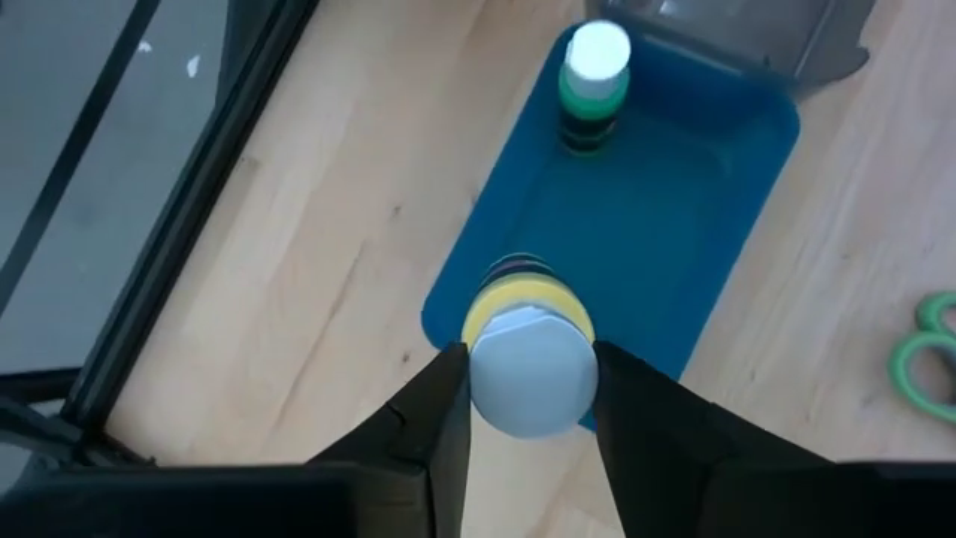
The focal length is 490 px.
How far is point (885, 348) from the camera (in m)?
0.27
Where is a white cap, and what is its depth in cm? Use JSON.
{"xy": [532, 351], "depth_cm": 9.2}
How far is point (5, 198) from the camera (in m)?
1.17
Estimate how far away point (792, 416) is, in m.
0.27
